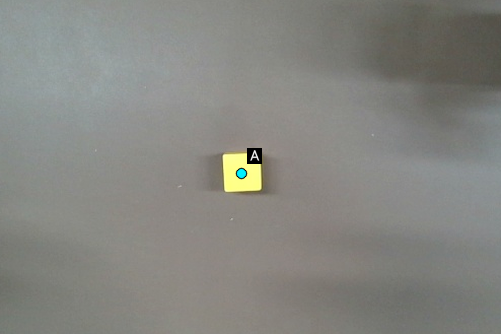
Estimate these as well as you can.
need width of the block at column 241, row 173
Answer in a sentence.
The block at column 241, row 173 measures 5.2 centimeters across.
